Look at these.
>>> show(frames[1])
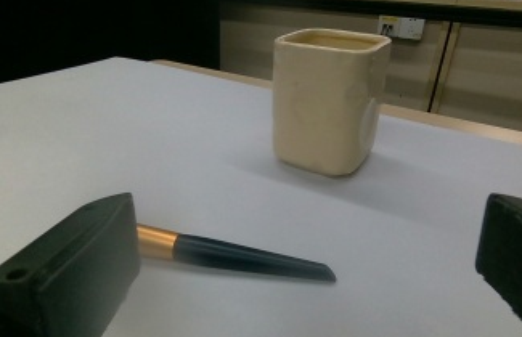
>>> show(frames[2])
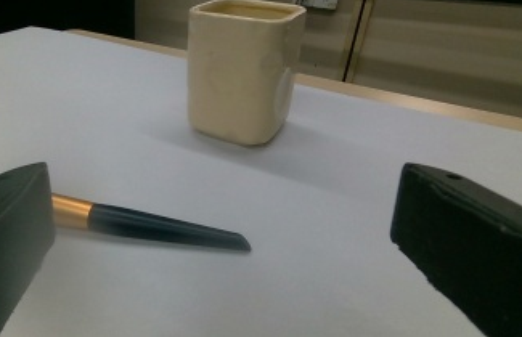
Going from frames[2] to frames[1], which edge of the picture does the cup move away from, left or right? Left.
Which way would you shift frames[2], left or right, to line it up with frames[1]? Right.
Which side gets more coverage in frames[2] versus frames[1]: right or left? Right.
